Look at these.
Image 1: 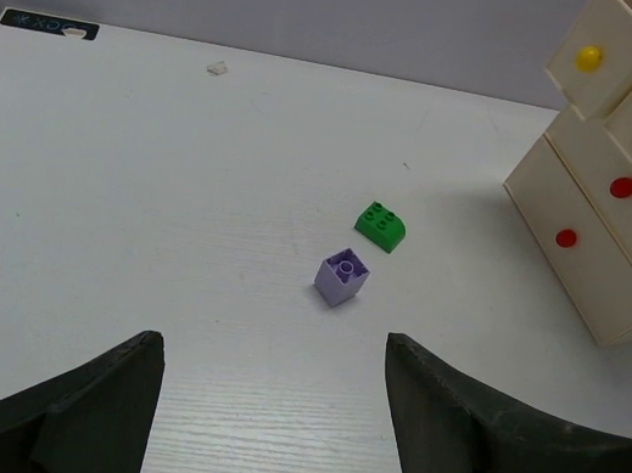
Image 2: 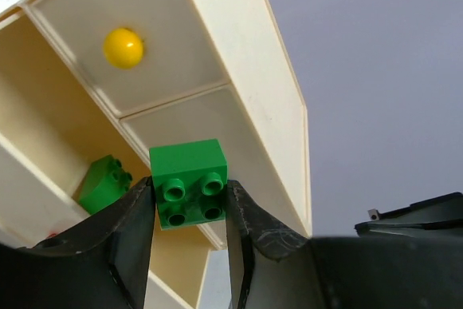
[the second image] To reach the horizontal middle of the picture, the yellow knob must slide right.
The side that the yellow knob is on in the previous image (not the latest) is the right.
